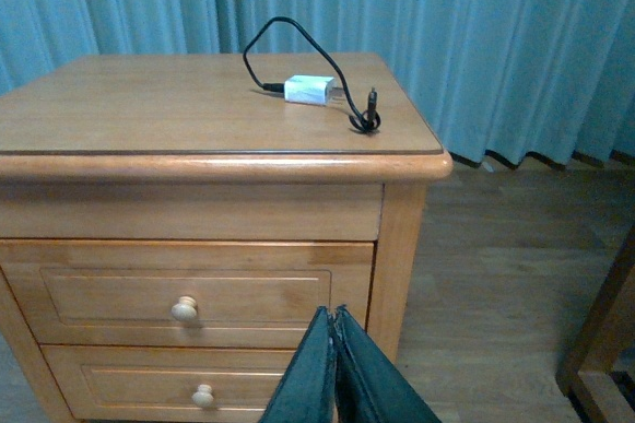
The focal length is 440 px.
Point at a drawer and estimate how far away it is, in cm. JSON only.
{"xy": [84, 293], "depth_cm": 44.9}
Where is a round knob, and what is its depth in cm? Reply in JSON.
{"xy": [203, 399], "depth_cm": 51.3}
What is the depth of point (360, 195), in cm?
37.6
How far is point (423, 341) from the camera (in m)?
0.812
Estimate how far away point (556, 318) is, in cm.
85.9
